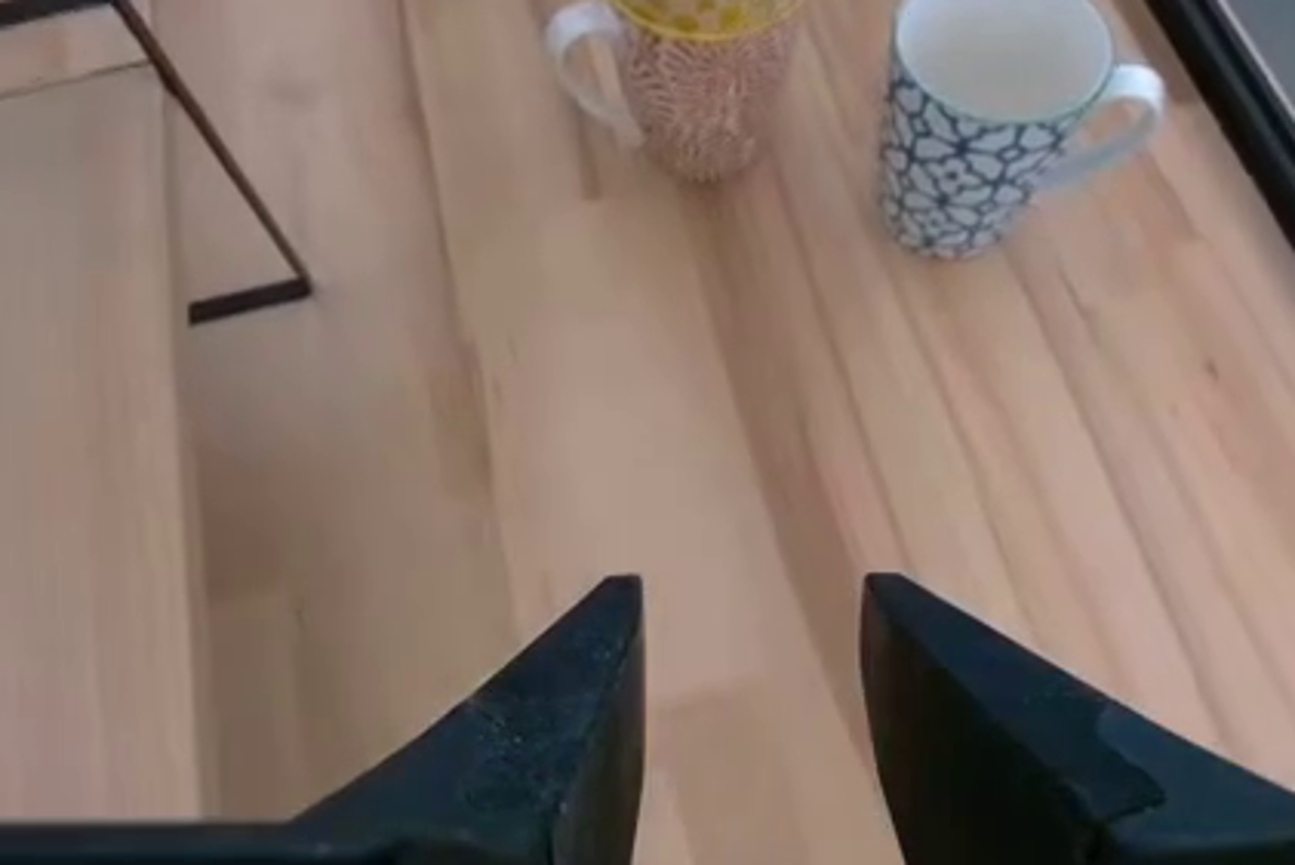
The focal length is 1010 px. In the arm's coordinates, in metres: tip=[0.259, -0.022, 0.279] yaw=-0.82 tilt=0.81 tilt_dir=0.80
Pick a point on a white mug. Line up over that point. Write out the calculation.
White mug: at (1001, 60)
Spot straight below the gripper: (734, 843)
Offset right in the picture ~ 0.114 m
Offset up in the picture ~ 0.292 m
Picture right, in the arm's axes = (cos(yaw), sin(yaw)) = (cos(-0.82), sin(-0.82)) = (0.682, -0.731)
Picture up, in the arm's axes = (-sin(yaw), cos(yaw)) = (0.731, 0.682)
Move = offset right * picture right + offset up * picture up = 0.114 * (0.682, -0.731) + 0.292 * (0.731, 0.682) = (0.291, 0.116) m
Target = tip + move = (0.259, -0.022) + (0.291, 0.116) = (0.550, 0.094) m
Distance to move = sqrt(0.291**2 + 0.116**2) = 0.313 m
Lined up already (within 0.02 m)? 0.313 >= 0.02, so no
